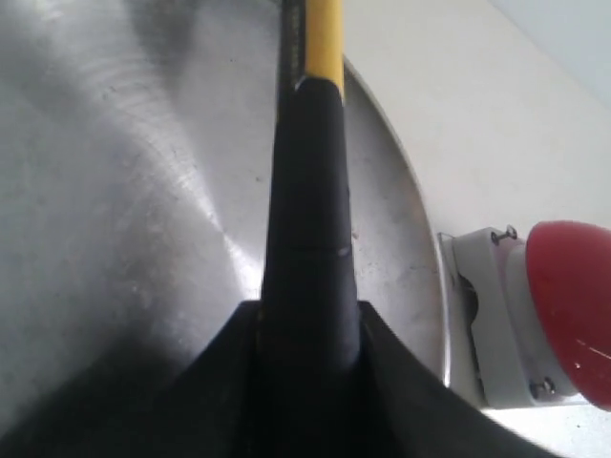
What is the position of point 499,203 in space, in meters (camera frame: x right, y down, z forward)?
(0.129, -0.003, 0.310)

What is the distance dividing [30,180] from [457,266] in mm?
197

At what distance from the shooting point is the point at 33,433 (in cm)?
10.0

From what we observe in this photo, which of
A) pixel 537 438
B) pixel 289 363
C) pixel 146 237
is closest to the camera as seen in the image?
pixel 289 363

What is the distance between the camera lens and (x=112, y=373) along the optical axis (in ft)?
0.376

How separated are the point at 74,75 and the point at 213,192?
0.169 ft

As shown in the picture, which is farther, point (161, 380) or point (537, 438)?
point (537, 438)

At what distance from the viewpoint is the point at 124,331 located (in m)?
0.120

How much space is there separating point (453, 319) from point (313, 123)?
6.32 inches

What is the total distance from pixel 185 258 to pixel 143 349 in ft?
0.094

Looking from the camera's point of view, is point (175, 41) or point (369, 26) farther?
point (369, 26)

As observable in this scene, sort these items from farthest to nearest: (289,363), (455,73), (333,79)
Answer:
(455,73), (333,79), (289,363)

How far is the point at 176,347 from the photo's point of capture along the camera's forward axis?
0.420 feet

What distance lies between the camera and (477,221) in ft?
0.917

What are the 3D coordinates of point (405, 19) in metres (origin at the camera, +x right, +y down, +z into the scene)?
(0.065, -0.121, 0.303)

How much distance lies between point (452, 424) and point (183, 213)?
0.102 m

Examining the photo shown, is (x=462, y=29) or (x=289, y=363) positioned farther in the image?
(x=462, y=29)

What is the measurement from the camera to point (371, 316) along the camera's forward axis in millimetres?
102

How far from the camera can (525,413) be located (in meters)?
0.245

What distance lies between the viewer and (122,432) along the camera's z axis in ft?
0.207

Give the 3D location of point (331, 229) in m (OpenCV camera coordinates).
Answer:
(0.006, 0.004, 0.092)

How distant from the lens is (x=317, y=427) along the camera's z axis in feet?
0.262

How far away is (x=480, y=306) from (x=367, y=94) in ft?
0.378
